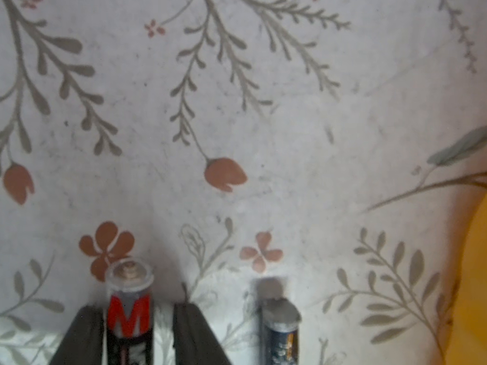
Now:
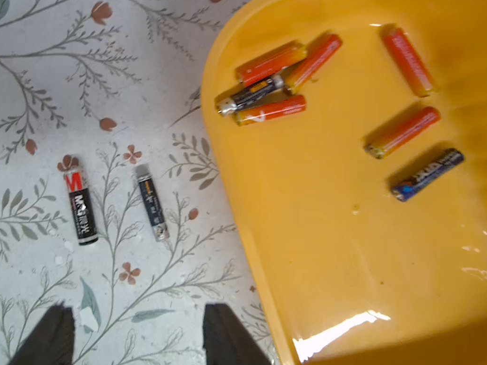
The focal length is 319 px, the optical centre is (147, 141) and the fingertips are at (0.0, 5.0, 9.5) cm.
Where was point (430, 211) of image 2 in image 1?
out of view
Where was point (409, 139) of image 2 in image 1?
out of view
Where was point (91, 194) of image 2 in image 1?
[155, 332]
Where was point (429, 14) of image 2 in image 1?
out of view
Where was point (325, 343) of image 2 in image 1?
out of view
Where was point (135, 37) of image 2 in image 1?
out of view
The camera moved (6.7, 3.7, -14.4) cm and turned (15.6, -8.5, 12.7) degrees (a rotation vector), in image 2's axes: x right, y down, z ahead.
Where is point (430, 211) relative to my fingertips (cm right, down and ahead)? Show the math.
In image 1: out of view, so can't triangulate
Estimated depth ≈ 19.4 cm
Right of the camera ≈ 17.3 cm
Down from the camera ≈ 4.0 cm
Offset = (right, down, depth) - fingertips = (17.3, 4.0, 19.4) - (0.0, 5.0, 9.5) = (17.3, -1.0, 9.9) cm
Between the fingers? no
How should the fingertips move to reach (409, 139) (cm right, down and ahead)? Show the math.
In image 1: out of view, so can't triangulate
Estimated depth ≈ 19.5 cm
Right of the camera = (x - centre x) · depth / focal length = (409 - 147) · 19.5 / 319 = 16.0 cm
Down from the camera = (y - centre y) · depth / focal length = (139 - 141) · 19.5 / 319 = -0.1 cm
Offset = (right, down, depth) - fingertips = (16.0, -0.1, 19.5) - (0.0, 5.0, 9.5) = (16.0, -5.1, 10.0) cm
Between the fingers? no
